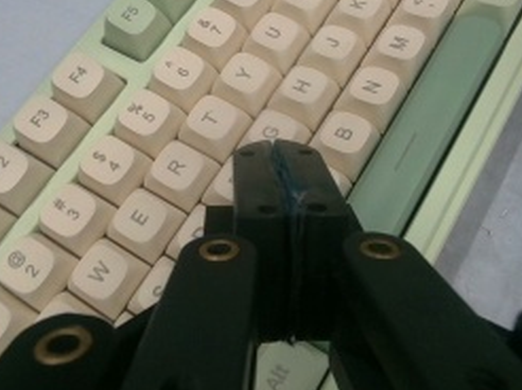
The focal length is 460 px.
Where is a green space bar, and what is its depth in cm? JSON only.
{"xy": [389, 187], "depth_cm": 12.8}
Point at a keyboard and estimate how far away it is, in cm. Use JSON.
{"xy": [359, 56], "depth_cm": 15.0}
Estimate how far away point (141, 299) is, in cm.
12.4
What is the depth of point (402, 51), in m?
0.144
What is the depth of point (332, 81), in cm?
14.4
